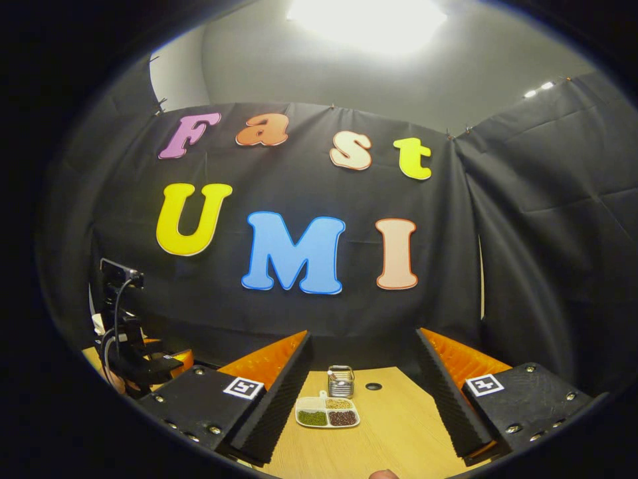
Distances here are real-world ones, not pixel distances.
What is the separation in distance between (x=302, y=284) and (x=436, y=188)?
28.87 inches

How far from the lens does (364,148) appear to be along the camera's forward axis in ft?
2.753

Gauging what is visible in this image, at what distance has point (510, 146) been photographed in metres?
0.590

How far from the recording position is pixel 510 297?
0.526m

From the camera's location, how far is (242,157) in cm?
77.6

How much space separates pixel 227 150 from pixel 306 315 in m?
0.800

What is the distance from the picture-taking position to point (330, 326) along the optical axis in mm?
656

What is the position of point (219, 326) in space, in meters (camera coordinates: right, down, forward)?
(-0.366, 0.334, 0.639)

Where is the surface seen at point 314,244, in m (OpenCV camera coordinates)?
(-0.015, 0.019, 0.711)

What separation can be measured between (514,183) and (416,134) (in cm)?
58.9

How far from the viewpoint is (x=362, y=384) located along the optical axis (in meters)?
0.528

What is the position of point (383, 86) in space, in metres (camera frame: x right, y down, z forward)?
(0.415, -1.372, 1.213)

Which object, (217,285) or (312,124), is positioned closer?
(217,285)

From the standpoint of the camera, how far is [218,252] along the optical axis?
0.690m

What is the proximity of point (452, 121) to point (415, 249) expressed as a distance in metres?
1.192

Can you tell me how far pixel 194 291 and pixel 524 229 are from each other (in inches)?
49.74

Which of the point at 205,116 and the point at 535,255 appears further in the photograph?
the point at 205,116

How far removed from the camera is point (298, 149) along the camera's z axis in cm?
80.4

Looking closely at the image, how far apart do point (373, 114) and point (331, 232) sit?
79.2 cm

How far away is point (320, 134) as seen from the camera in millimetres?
837
